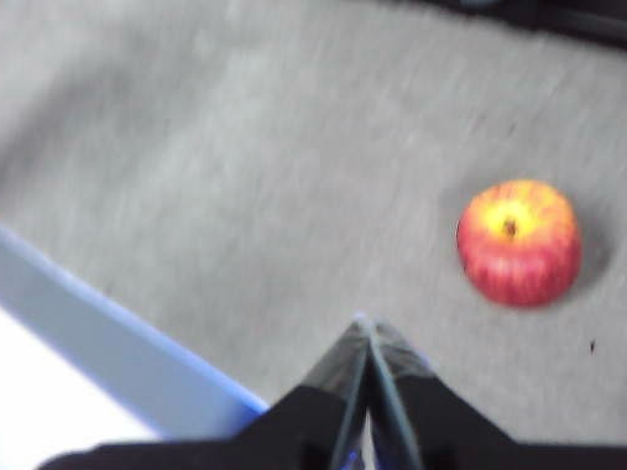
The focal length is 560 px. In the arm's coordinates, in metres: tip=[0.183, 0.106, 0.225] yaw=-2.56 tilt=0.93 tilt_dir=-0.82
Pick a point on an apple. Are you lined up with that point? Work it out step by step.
Apple: at (517, 234)
Spot straight below the gripper: (449, 466)
Offset right in the image: about 0.051 m
Offset up in the image: about 0.108 m
Image right, in the arm's axes = (cos(yaw), sin(yaw)) = (cos(-2.56), sin(-2.56)) = (-0.836, -0.549)
Image up, in the arm's axes = (-sin(yaw), cos(yaw)) = (0.549, -0.836)
Move = offset right * image right + offset up * image up = 0.051 * (-0.836, -0.549) + 0.108 * (0.549, -0.836) = (0.017, -0.118) m
Goal = tip + move = (0.183, 0.106) + (0.017, -0.118) = (0.200, -0.012) m
Length of the move = sqrt(0.017^2 + (-0.118)^2) = 0.119 m
Lined up (within 0.02 m)? 0.119 >= 0.02, so no
